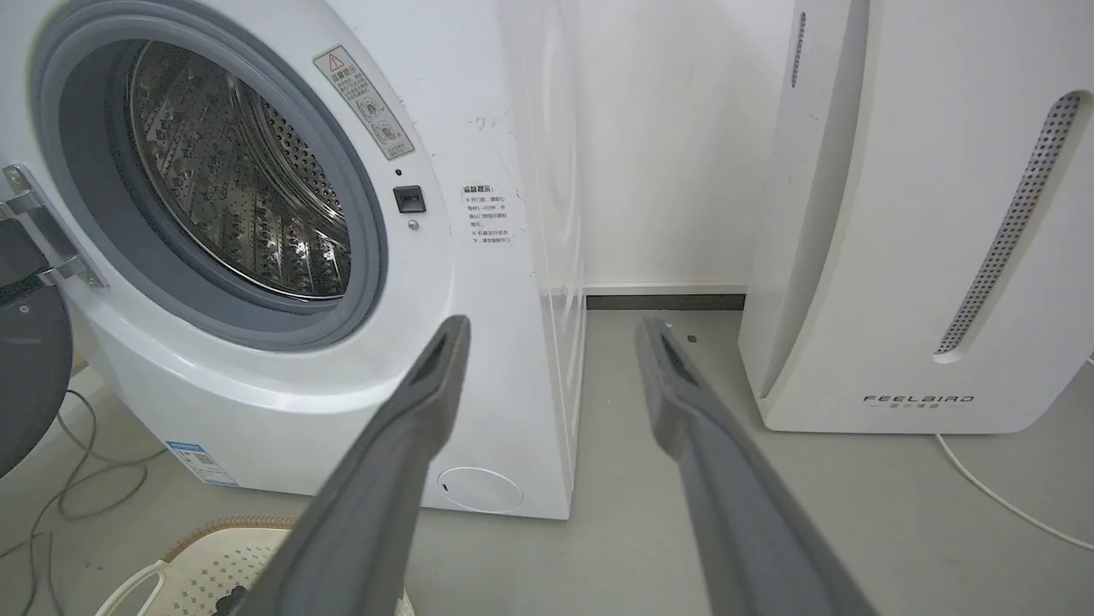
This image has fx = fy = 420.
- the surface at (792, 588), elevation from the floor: 54 cm.
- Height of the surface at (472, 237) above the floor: 46 cm.
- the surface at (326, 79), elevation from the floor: 58 cm.
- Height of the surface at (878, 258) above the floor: 34 cm.
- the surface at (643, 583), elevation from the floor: 0 cm.
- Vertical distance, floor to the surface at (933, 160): 45 cm.
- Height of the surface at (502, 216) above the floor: 48 cm.
